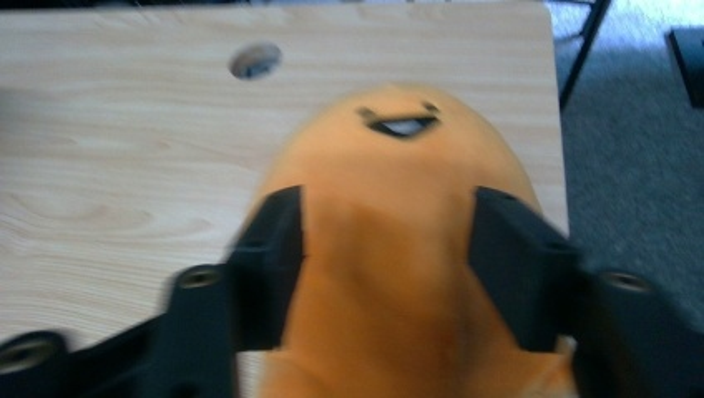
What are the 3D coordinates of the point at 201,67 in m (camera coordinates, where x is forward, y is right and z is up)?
(0.338, -0.141, 0.124)

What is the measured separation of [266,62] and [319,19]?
2.68 inches

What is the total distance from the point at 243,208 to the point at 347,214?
0.125 metres

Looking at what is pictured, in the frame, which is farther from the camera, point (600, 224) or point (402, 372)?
point (600, 224)

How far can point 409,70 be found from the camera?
29.1cm

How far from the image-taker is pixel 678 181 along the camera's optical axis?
81.7 centimetres

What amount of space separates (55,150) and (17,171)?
34 millimetres

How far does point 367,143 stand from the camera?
0.158 m

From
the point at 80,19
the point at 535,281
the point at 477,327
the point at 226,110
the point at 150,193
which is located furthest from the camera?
the point at 80,19

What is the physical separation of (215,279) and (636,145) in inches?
43.14

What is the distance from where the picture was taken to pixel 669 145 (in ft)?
2.831

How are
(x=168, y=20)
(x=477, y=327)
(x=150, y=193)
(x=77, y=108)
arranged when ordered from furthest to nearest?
(x=168, y=20) > (x=77, y=108) > (x=150, y=193) > (x=477, y=327)

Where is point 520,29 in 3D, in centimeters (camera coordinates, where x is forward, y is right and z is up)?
(29.4, 13.9, 13.9)

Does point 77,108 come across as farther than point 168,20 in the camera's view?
No

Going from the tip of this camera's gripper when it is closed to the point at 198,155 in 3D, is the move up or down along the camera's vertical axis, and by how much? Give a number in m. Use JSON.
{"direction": "up", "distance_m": 0.041}

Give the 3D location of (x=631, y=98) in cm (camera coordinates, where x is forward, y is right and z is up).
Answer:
(94.3, 73.8, 26.4)

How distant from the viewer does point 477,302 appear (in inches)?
5.31

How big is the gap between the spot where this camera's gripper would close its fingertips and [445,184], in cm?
4.4

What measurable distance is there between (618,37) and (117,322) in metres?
1.364

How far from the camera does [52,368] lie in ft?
0.167

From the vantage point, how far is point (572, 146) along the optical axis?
0.901 metres

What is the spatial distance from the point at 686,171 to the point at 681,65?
0.345 meters

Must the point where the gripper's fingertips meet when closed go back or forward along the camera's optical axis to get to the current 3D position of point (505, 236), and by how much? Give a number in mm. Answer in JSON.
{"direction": "back", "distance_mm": 29}

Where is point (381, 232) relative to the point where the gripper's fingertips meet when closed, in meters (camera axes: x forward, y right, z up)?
(0.032, 0.003, -0.007)

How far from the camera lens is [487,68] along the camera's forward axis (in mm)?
278

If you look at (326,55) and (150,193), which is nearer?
(150,193)

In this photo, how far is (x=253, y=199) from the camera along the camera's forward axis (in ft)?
0.822
